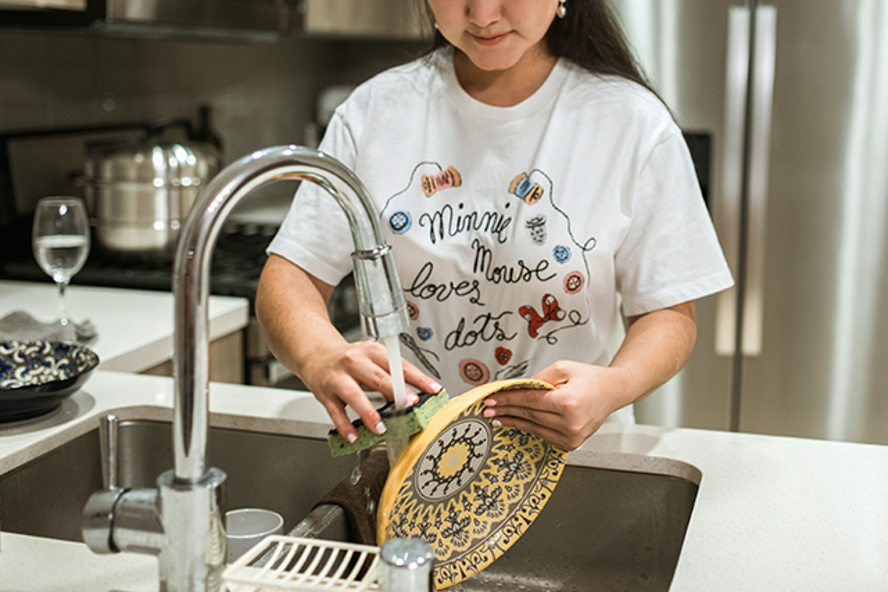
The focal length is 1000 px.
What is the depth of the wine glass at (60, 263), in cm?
159.5
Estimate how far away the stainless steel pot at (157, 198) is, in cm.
199.2
